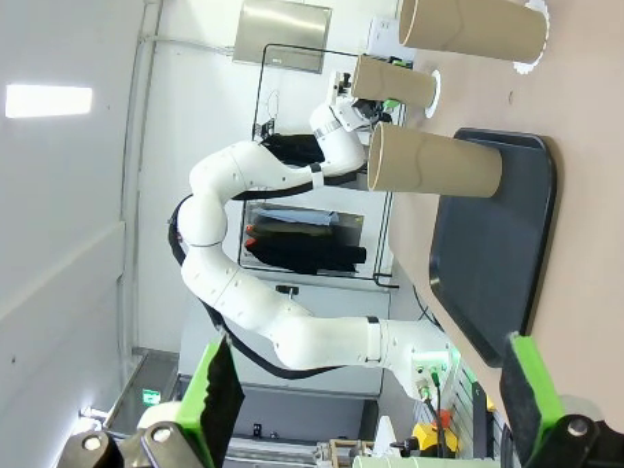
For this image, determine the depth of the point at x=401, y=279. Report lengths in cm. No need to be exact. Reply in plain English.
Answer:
437 centimeters.
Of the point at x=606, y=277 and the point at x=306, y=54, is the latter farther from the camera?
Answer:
Yes
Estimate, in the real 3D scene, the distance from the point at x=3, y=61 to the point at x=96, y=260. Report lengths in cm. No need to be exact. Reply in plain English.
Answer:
Approximately 195 centimeters.
